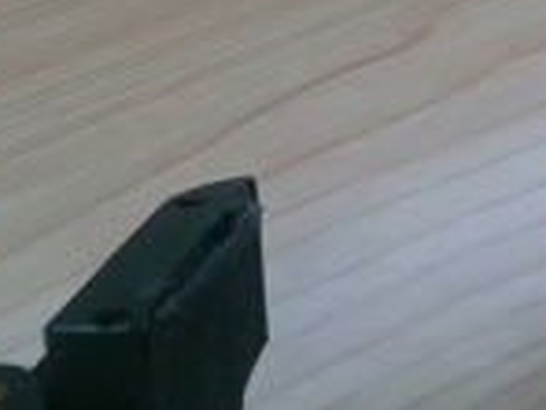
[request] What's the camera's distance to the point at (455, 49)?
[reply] Roughly 0.159 m.
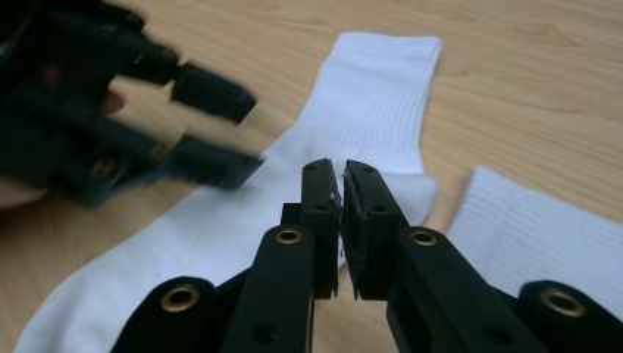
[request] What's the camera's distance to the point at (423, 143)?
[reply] Roughly 0.177 m.
